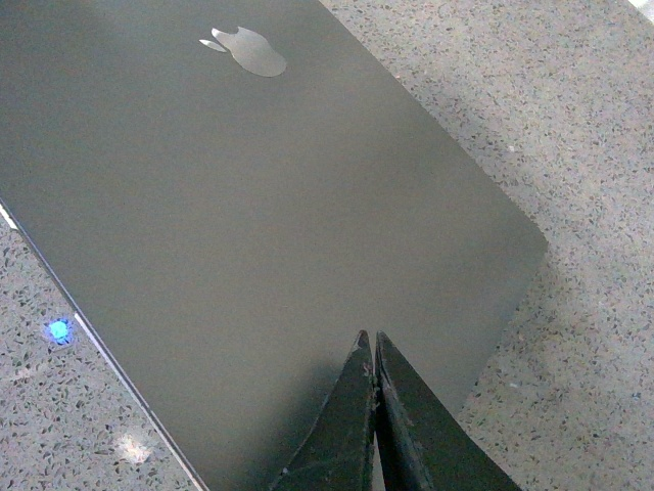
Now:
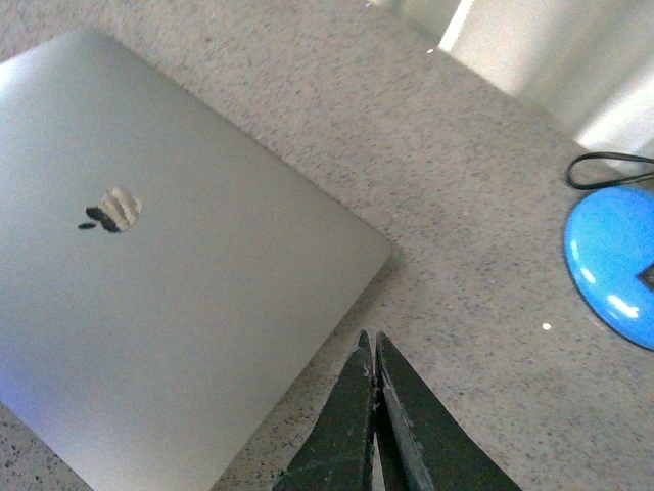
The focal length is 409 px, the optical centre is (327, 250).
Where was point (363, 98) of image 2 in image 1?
[525, 50]
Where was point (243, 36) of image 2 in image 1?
out of view
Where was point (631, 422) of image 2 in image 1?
out of view
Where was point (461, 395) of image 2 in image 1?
[594, 437]
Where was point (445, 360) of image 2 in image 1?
[581, 391]
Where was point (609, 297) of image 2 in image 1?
out of view
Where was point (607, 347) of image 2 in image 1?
out of view
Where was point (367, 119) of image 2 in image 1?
[527, 76]
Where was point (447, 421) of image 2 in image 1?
on the gripper
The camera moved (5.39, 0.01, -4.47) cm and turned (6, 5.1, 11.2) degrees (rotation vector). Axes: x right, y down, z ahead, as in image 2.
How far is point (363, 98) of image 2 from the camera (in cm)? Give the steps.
In image 1: (525, 50)
Lens distortion: small
Corrected for the turn = (525, 50) rotated by (-6, -5.1, -11.2) degrees = (439, 78)
Parallax in x = 439 - 363 = 76 px
Pixels from centre = 439 - 327 = 112 px
Depth = (focal length · move right - pixels from centre · move ahead) / parallax = (409 · 5.39 - 112 · (-4.47)) / 76 = (2204.51 - (-500.64)) / 76 = 2705.15 / 76 = 35.6 cm
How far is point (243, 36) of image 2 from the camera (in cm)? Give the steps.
In image 1: out of view, so can't triangulate
Estimated depth ≈ 35.7 cm
